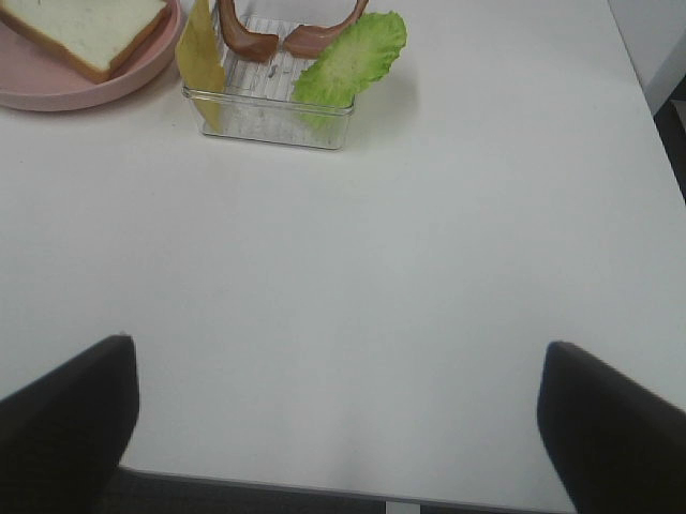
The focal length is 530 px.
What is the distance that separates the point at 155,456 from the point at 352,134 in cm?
28.6

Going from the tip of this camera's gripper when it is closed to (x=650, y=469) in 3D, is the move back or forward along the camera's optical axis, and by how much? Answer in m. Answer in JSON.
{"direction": "back", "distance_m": 0.036}

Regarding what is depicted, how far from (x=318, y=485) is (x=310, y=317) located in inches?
4.03

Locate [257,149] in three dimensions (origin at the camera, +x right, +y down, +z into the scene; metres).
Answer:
(-0.070, -0.072, 0.439)

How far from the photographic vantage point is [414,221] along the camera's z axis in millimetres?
410

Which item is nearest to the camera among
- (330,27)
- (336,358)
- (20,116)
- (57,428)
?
(57,428)

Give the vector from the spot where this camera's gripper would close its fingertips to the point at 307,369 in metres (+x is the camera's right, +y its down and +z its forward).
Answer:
(-0.023, 0.052, 0.215)

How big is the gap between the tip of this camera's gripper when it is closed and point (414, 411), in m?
0.22

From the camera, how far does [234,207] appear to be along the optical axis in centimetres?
40.3

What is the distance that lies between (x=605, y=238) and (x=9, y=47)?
20.61 inches

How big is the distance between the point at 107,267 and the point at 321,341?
0.15 m

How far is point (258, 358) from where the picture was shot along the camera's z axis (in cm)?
33.8

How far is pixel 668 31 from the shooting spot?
496 mm

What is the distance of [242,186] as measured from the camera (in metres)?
0.41

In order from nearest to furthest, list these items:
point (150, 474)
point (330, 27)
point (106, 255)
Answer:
1. point (150, 474)
2. point (106, 255)
3. point (330, 27)

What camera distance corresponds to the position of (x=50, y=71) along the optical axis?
464 millimetres

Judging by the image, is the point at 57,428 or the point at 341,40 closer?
the point at 57,428

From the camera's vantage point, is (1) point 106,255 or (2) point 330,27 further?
(2) point 330,27

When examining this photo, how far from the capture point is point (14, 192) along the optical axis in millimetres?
394

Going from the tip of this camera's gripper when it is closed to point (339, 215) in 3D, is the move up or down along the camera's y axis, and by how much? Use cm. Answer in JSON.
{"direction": "up", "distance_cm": 4.8}

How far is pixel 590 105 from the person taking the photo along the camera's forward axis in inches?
19.94

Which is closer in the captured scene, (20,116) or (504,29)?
(20,116)

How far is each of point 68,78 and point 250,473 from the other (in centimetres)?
36.1

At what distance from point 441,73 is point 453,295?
24.3 centimetres

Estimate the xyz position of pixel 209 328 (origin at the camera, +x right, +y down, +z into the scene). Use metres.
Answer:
(-0.086, 0.059, 0.346)

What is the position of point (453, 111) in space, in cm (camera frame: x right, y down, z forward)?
(10.0, -11.4, 48.6)

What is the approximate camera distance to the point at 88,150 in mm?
424
